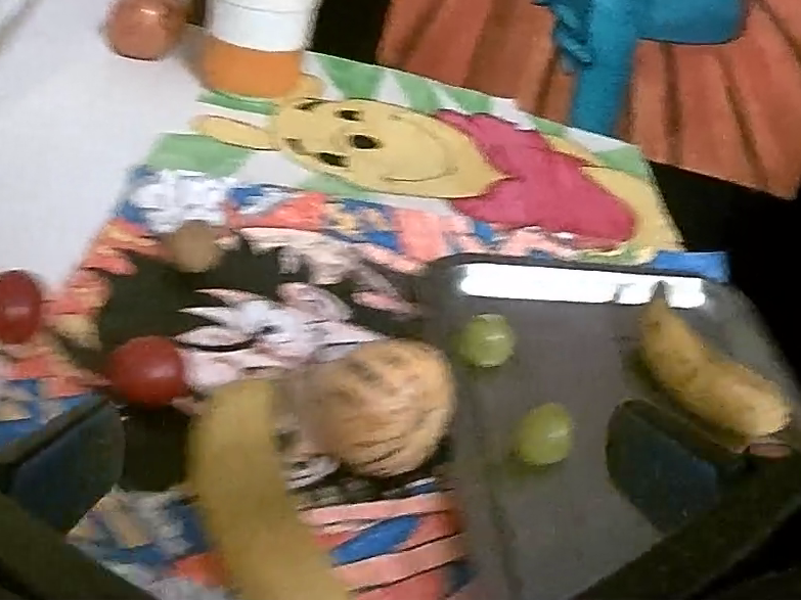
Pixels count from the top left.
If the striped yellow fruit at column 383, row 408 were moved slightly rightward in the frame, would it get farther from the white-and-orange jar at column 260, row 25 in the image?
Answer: yes
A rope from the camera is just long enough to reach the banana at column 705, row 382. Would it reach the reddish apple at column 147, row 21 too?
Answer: no
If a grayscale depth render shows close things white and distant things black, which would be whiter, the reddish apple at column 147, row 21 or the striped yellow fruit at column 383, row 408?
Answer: the striped yellow fruit
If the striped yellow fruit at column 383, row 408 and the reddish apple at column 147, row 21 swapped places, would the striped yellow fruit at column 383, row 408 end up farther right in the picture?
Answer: no
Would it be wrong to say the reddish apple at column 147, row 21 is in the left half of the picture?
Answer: no
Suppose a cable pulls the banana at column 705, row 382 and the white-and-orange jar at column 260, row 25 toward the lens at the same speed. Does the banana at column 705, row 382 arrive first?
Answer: yes
